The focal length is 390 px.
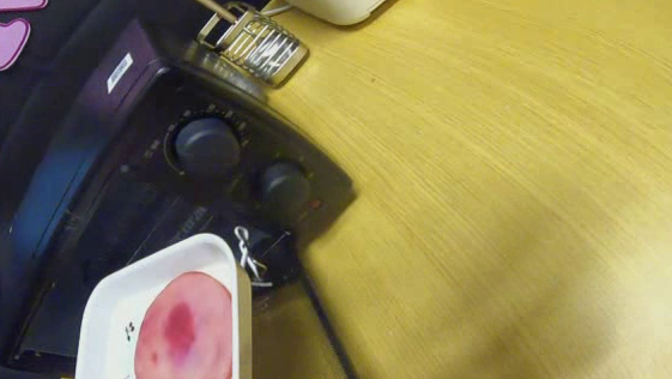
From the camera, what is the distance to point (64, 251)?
0.199 m

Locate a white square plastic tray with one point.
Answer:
[113,362]

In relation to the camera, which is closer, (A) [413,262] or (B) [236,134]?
(B) [236,134]

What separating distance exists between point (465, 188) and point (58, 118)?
0.714 m

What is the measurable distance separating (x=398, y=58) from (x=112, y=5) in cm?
54.3

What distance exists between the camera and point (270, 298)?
12.76 inches

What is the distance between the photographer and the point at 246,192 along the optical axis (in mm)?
242

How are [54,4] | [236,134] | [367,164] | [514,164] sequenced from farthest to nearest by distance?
[54,4] → [367,164] → [514,164] → [236,134]

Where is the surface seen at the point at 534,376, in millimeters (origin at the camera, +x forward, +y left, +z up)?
(181, -123, -112)

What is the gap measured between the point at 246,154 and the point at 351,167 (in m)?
0.138

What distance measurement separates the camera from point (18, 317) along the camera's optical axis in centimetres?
20.6

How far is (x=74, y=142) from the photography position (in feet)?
0.772

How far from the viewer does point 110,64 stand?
0.273 metres

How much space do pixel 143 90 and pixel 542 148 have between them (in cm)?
24.9

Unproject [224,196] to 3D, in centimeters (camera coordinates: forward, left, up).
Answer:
(23.5, 6.8, -0.4)

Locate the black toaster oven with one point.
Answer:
[137, 158]

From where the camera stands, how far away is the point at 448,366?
215mm

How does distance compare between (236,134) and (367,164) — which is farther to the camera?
(367,164)

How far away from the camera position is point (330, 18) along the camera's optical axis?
1.348 ft
